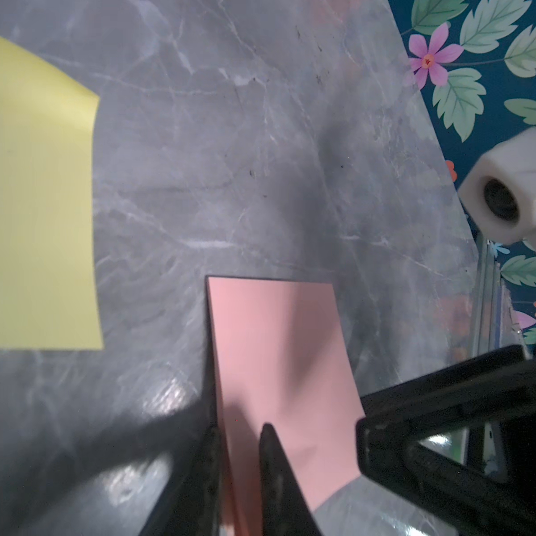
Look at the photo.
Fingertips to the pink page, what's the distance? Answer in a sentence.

I'd put it at 27 millimeters.

